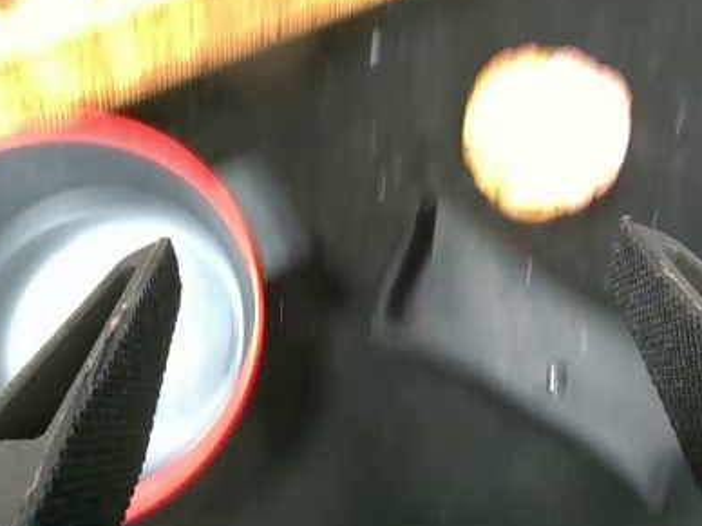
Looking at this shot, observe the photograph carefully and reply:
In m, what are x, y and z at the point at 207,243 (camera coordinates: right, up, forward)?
(-0.068, 0.009, 0.275)

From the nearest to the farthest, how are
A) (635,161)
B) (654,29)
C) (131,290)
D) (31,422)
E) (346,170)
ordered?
(31,422) < (131,290) < (346,170) < (635,161) < (654,29)

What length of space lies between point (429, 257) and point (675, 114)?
182 millimetres

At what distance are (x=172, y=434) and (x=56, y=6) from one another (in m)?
0.214

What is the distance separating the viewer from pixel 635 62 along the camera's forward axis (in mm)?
339

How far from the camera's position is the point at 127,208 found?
10.94 inches

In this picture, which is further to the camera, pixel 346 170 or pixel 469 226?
pixel 346 170

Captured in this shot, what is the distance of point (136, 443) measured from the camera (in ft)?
0.309

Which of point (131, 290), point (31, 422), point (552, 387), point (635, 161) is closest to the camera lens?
point (31, 422)

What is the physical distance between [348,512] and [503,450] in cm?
7.9

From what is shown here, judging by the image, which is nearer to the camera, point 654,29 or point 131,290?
point 131,290

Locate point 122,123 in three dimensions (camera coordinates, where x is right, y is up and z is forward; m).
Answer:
(-0.114, 0.069, 0.290)

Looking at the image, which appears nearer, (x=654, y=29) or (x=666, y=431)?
(x=666, y=431)

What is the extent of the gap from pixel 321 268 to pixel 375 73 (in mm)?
112

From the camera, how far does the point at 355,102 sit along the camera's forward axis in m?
0.310

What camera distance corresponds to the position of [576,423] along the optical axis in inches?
10.30

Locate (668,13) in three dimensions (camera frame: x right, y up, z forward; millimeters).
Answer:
(190, 149, 350)

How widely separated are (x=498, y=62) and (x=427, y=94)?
0.047m

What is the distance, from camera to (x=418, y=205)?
11.87 inches

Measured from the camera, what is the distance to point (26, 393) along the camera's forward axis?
80 mm

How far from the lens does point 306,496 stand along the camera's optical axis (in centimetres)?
26.2

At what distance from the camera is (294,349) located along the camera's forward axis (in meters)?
0.277

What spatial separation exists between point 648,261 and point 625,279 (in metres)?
0.010
